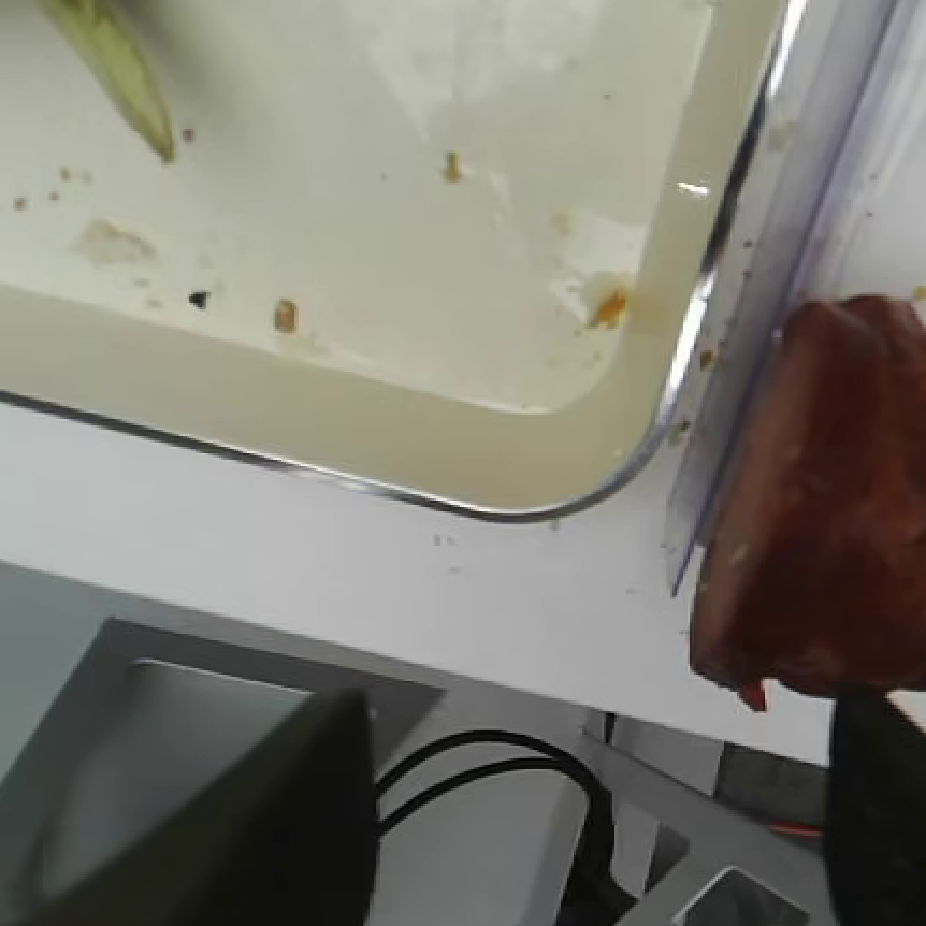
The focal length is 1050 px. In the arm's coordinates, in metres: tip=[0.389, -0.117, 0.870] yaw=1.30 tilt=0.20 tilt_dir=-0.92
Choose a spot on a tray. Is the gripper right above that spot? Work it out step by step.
Tray: pixel (450, 484)
Going straight down, the gripper lands at: (652, 454)
Gap right in the image ≈ -0.037 m
Gap up in the image ≈ -0.010 m
Image right, in the arm's axes = (cos(yaw), sin(yaw)) = (cos(1.30), sin(1.30)) = (0.267, 0.964)
Image up, in the arm's axes = (-sin(yaw), cos(yaw)) = (-0.964, 0.267)
Move = gap right × image right + gap up × image up = -0.037 × (0.267, 0.964) + (-0.010) × (-0.964, 0.267) = (0.000, -0.038) m
Goal = tip + move = (0.389, -0.117) + (0.000, -0.038) = (0.389, -0.155) m
Distance to move = √(0.000² + (-0.038)²) = 0.038 m
Lined up (within 0.02 m)? 0.038 ≥ 0.02, so no
